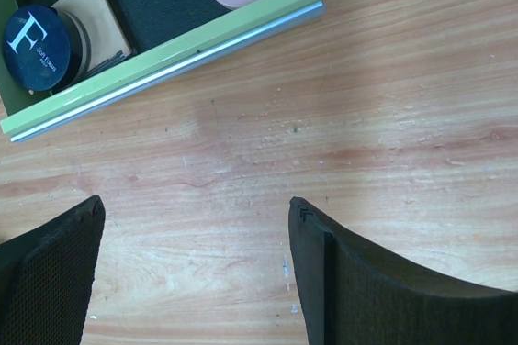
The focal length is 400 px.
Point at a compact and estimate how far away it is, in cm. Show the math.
Pixel: (45, 35)
Edge pixels: (3, 48), (89, 48)
Size in the image = 89 − 3 = 86 px
Real size ≈ 6.7 cm
Depth = focal length × real size / size in the image = 400 × 6.7 / 86 = 31.2 cm
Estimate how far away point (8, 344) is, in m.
0.079
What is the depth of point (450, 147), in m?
0.251
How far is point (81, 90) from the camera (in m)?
0.265
